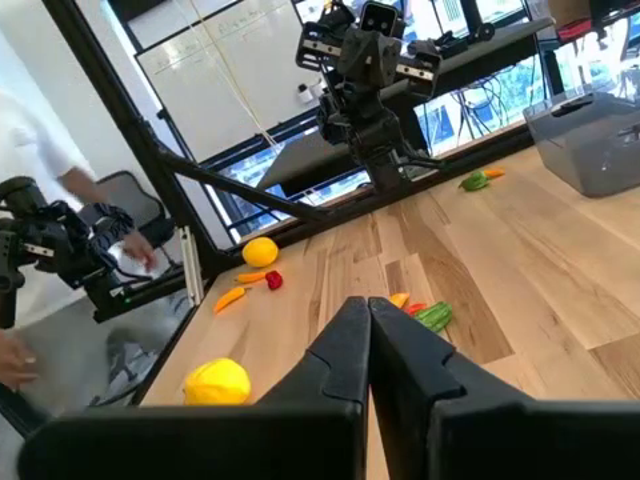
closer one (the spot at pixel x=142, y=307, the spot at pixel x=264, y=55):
spot at pixel x=142, y=307
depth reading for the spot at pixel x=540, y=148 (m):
0.595
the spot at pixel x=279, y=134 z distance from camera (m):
3.400
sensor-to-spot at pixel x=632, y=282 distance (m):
0.333
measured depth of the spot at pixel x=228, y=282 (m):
0.755
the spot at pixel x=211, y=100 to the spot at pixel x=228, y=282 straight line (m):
2.941
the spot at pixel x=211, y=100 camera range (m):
3.375
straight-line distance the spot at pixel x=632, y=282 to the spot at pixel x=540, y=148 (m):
0.313
